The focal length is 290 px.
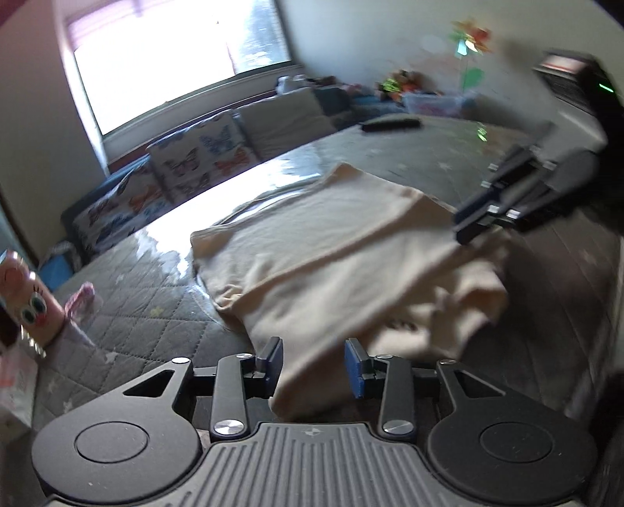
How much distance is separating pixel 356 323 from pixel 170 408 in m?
0.15

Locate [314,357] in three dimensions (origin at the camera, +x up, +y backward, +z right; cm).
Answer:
(-5.2, -17.8, -0.1)

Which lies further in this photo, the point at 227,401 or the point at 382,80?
the point at 382,80

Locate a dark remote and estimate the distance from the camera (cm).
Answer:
(390, 125), 66.5 cm

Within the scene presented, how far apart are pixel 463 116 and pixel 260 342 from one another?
1739 millimetres

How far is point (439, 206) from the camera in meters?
0.28

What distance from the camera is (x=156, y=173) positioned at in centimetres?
151.4

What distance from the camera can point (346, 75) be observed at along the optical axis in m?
2.12

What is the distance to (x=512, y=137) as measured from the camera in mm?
491

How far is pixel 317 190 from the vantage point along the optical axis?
440 mm

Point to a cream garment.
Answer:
[343, 242]

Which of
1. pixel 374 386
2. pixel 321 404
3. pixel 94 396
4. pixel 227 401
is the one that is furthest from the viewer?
pixel 94 396

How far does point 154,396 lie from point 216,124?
6.223 ft

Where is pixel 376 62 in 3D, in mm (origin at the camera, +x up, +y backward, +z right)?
(1669, -1799, 480)

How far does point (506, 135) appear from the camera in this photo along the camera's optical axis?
0.51m

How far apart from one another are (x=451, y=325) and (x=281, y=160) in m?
0.56

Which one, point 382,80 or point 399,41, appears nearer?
point 399,41

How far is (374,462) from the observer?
49 millimetres

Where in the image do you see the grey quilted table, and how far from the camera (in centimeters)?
[148, 308], 30.8 centimeters

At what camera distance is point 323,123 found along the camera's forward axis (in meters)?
1.89
